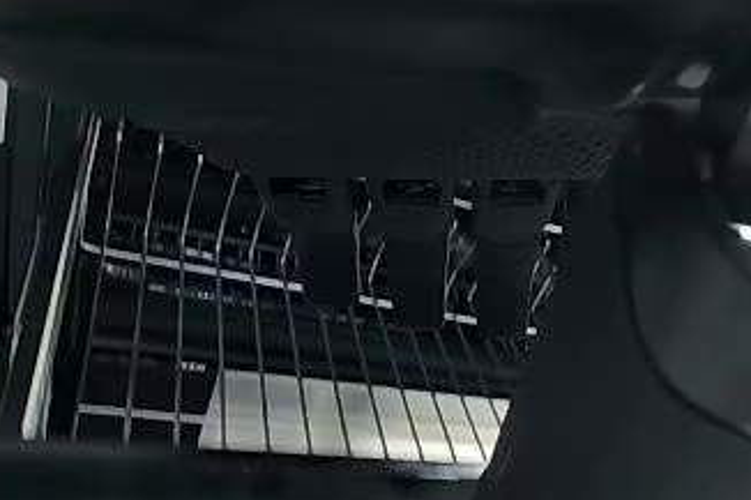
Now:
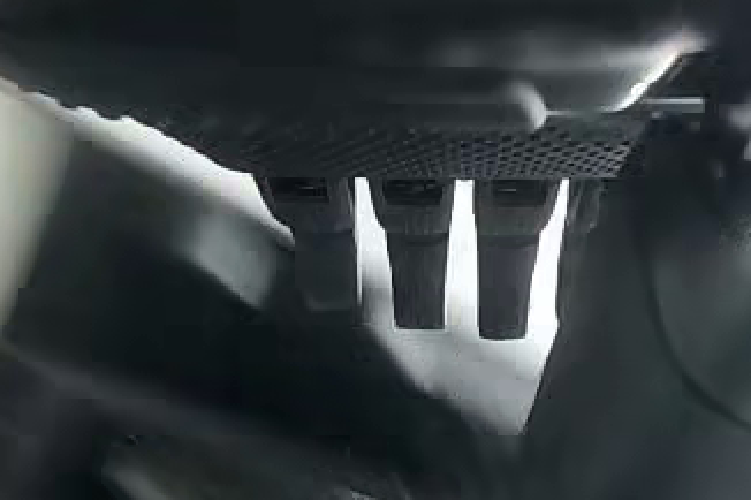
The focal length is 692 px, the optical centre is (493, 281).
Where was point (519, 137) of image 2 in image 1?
on the gripper
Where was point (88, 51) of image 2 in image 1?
on the gripper
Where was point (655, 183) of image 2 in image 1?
on the gripper
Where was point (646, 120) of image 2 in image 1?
on the gripper
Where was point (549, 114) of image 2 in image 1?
on the gripper
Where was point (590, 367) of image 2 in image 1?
on the gripper
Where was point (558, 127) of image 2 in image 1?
on the gripper
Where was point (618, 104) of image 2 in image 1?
on the gripper
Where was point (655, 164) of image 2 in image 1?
on the gripper
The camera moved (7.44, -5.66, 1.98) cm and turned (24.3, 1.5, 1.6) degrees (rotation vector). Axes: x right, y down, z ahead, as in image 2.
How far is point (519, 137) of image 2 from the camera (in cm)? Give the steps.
In image 1: it moves with the camera, so can't triangulate
Depth ≈ 7.5 cm
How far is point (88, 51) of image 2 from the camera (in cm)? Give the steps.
In image 1: it moves with the camera, so can't triangulate
Depth ≈ 5.7 cm
